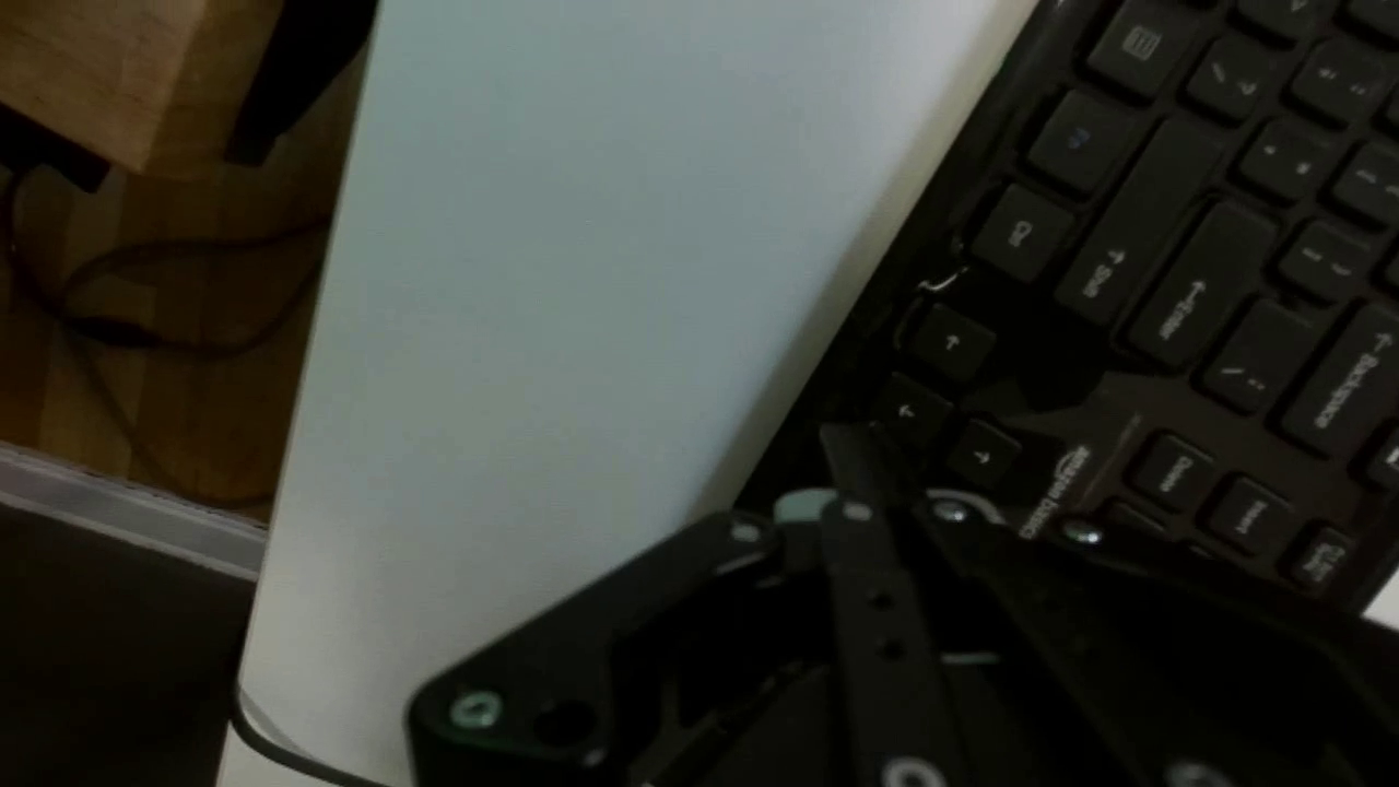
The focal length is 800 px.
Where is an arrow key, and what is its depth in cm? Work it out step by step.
Position in the image: (948, 341)
Edge pixels: (920, 322), (982, 363)
Apparent size = √((982 - 920)² + (363 - 322)²) = 74 px
Real size ≈ 1.7 cm
Depth = focal length × real size / apparent size = 800 × 1.7 / 74 = 18.4 cm
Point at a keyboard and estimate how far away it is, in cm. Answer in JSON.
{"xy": [1175, 316], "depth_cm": 18.1}
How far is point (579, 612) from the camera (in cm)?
10.1
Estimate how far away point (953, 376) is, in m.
0.190
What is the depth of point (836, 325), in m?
0.208
